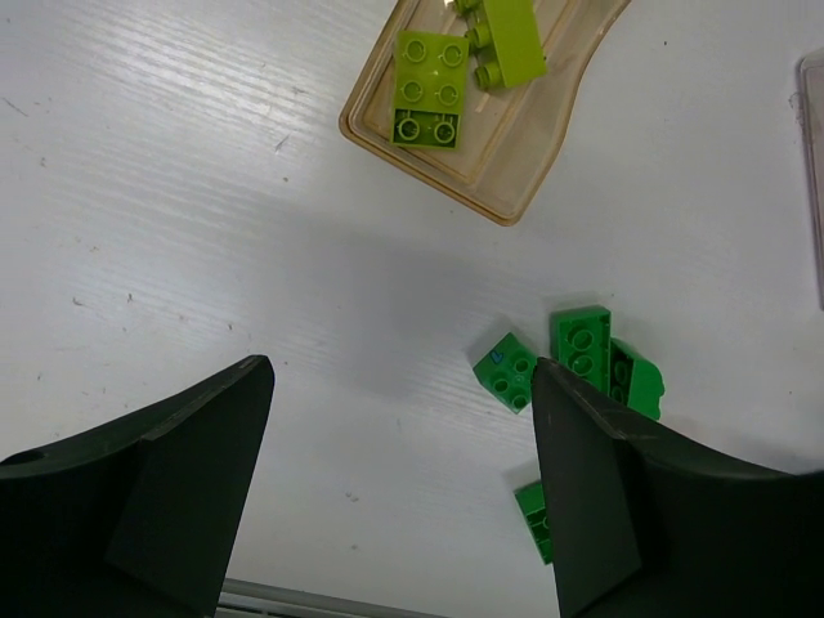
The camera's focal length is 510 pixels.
1. Which side would I find the tan container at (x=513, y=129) on relative to my fingers, left or right?
right
2. does the gripper's pointing line pass within 2cm of the long green lego at (x=505, y=37)
(yes/no)
No
3. Measure the gap from the fingertips to the square green lego at (x=580, y=337). (in centimetres) Just the number.
17.3
4. Would the long green lego at (x=505, y=37) remain out ahead of the end effector after it moves 9cm forward? (yes/no)
Yes
